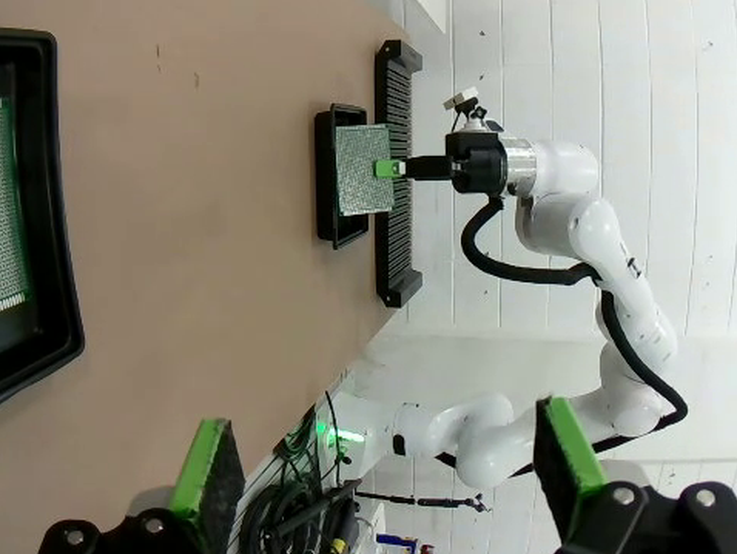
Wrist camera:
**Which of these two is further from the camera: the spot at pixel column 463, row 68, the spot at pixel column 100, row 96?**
the spot at pixel column 463, row 68

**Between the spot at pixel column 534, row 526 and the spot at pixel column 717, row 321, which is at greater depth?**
the spot at pixel column 534, row 526

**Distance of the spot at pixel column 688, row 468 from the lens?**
~199 centimeters

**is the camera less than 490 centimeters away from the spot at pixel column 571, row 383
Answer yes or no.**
yes

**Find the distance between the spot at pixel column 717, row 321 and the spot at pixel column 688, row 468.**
~66 centimeters

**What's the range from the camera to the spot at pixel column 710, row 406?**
~189 centimeters

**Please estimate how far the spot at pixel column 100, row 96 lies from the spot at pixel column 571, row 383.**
~202 centimeters

